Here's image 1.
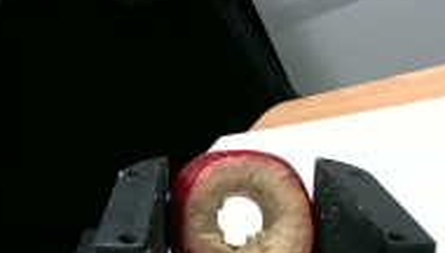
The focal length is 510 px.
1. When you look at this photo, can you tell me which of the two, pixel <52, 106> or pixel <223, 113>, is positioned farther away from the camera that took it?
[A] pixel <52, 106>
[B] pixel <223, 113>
[B] pixel <223, 113>
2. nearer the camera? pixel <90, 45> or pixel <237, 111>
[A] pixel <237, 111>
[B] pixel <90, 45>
[B] pixel <90, 45>
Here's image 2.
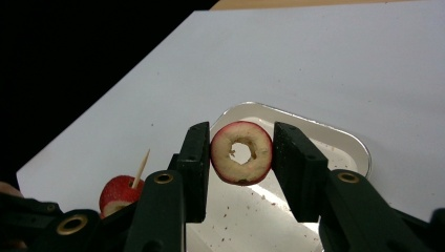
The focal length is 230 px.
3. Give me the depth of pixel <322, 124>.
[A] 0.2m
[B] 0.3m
[A] 0.2m
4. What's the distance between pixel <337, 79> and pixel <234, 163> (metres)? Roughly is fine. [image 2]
0.2m
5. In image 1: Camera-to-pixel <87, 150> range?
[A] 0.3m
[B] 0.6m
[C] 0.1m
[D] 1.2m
[D] 1.2m
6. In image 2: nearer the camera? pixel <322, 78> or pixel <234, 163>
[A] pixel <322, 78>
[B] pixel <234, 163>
[B] pixel <234, 163>
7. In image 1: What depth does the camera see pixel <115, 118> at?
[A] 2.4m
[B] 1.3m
[B] 1.3m
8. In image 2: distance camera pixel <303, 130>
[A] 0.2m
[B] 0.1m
[A] 0.2m
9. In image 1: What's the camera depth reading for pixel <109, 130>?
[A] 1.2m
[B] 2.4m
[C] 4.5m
[A] 1.2m
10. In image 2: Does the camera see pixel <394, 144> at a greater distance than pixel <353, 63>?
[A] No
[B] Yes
[A] No
